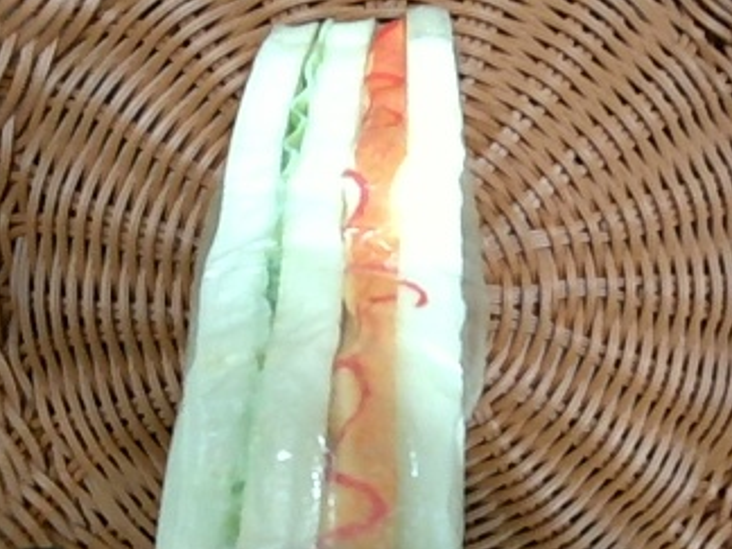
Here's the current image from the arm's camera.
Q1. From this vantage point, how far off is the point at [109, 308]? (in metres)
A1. 0.245

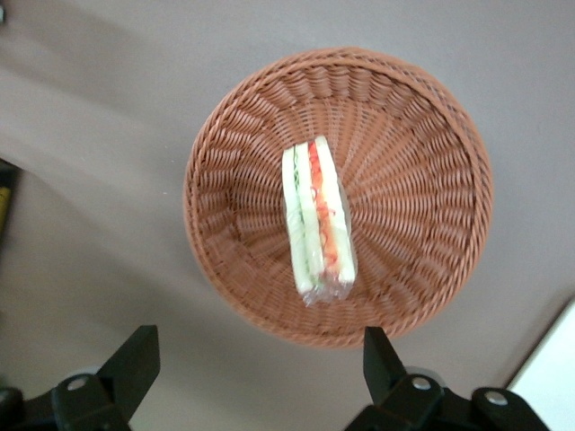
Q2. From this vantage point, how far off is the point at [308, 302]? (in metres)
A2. 0.281

